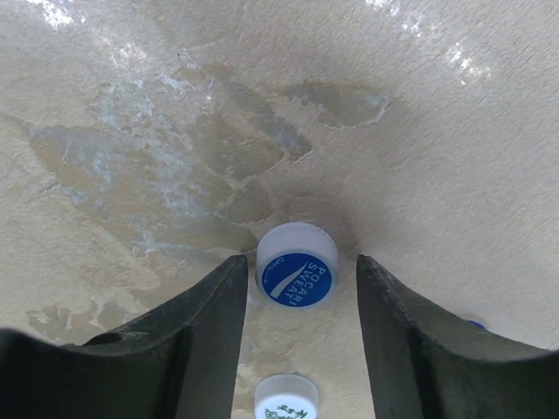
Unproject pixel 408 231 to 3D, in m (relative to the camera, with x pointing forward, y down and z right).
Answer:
(0.147, 0.008, 0.048)

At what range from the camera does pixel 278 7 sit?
0.113 metres

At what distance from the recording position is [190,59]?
121 millimetres

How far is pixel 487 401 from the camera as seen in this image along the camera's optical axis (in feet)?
0.159

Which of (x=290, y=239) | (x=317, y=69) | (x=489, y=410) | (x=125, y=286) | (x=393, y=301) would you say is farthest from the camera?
(x=125, y=286)

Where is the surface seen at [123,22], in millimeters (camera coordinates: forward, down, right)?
(117, -53, -44)

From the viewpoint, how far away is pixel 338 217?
145 mm

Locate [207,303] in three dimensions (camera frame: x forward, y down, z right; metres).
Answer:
(0.097, 0.023, -0.017)

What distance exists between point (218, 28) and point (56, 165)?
7.3 cm

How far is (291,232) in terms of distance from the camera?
143 millimetres

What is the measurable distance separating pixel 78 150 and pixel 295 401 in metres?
0.137

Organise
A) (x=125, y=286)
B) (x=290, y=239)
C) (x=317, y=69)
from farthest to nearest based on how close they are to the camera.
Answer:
1. (x=125, y=286)
2. (x=290, y=239)
3. (x=317, y=69)

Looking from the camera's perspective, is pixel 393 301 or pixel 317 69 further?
pixel 317 69

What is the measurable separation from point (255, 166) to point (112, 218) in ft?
0.186

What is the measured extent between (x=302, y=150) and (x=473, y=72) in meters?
0.058

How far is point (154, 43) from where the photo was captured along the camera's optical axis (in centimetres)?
11.9

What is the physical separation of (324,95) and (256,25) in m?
0.028

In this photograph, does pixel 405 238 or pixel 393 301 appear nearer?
pixel 393 301

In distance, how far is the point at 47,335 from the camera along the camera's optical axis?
0.180 metres

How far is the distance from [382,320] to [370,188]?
0.174 ft

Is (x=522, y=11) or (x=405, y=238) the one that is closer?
(x=522, y=11)

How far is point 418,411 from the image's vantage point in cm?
6.8

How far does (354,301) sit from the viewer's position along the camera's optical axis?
0.164m
